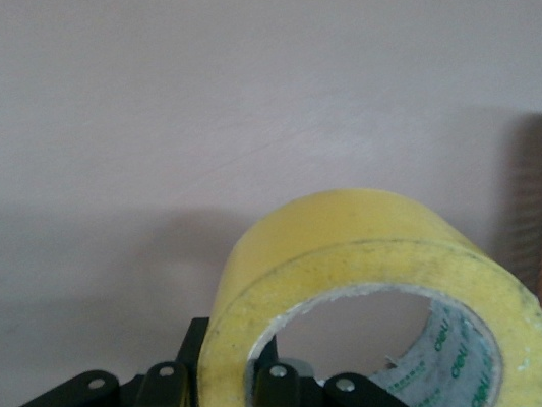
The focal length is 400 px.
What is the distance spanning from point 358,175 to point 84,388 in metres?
0.242

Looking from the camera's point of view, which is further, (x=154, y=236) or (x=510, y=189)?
(x=510, y=189)

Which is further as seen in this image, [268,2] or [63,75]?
[268,2]

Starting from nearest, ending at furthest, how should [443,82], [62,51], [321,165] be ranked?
[62,51]
[321,165]
[443,82]

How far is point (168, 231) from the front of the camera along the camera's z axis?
26.1 centimetres

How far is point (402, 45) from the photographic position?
12.13 inches

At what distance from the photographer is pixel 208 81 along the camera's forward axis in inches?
10.38

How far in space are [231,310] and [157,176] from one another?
16.1 centimetres

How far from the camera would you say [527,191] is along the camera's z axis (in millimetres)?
357

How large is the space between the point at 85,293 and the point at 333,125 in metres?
0.206

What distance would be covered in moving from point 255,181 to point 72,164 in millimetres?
119

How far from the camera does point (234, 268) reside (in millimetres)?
139

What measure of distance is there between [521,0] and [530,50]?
1.65 inches

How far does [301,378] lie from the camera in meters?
0.126

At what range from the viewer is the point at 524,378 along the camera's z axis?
0.405 feet

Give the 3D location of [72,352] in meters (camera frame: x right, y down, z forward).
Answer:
(-0.128, 0.096, 0.247)

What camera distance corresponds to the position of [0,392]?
235 mm

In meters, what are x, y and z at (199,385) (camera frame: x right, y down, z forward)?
(-0.023, 0.057, 0.123)

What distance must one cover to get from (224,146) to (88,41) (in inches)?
4.15

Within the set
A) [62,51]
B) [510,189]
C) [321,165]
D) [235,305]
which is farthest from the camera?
[510,189]

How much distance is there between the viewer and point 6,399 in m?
0.236

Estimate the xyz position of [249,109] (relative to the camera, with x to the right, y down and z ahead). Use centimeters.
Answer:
(-1.5, -6.5, 27.4)

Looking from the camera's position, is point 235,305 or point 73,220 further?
point 73,220
